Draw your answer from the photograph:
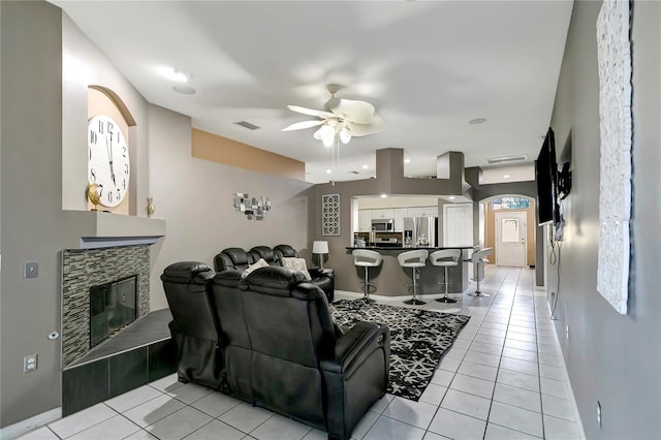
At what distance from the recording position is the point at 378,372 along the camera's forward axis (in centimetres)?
236

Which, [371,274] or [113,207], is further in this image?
[371,274]

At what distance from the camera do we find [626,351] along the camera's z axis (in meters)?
1.19

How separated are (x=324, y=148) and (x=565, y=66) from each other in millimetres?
3986

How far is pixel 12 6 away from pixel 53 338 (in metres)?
2.37

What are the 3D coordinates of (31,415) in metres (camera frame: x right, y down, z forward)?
(-2.11, 1.38, 2.14)

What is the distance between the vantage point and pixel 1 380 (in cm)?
203

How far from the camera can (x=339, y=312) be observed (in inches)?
198

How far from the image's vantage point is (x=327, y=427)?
1986mm

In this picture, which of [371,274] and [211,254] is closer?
[211,254]

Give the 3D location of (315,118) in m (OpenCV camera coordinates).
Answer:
(-0.22, -1.48, 4.43)

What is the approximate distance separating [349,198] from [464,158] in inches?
107

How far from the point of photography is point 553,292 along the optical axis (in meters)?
4.40

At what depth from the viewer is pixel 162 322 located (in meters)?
3.38

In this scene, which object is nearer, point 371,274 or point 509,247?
point 371,274

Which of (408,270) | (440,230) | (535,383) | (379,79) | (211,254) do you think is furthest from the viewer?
(440,230)

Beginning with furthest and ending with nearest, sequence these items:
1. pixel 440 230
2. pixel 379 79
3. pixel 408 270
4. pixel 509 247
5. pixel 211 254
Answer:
pixel 509 247 → pixel 440 230 → pixel 408 270 → pixel 211 254 → pixel 379 79

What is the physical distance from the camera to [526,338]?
388 cm

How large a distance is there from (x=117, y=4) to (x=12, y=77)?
0.89 meters

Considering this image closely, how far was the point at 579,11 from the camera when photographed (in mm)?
2062

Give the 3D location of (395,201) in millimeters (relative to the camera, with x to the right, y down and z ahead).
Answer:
(2143, -600, 10102)

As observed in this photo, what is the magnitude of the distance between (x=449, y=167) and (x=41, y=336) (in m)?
6.43

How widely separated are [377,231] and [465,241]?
9.31 ft
